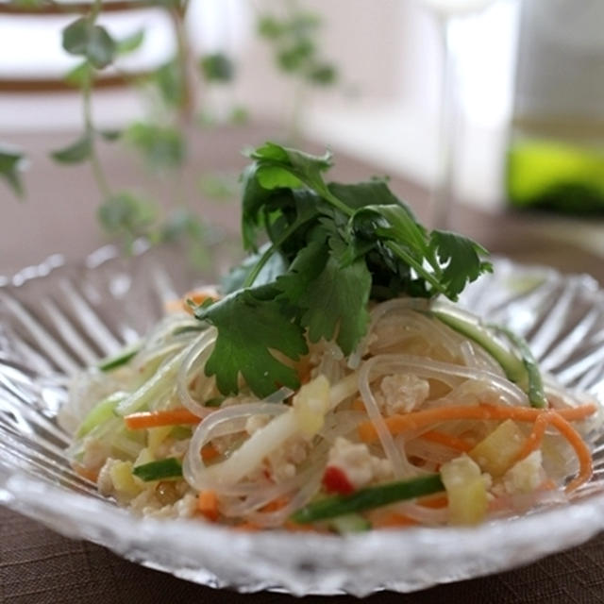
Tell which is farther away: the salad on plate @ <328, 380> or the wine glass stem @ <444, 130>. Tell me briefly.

Probably the wine glass stem.

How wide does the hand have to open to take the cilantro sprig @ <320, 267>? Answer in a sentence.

I'd say 59 mm.

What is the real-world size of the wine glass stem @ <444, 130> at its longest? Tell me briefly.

Approximately 81 mm.

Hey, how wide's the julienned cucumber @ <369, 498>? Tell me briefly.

Maybe 4 mm.

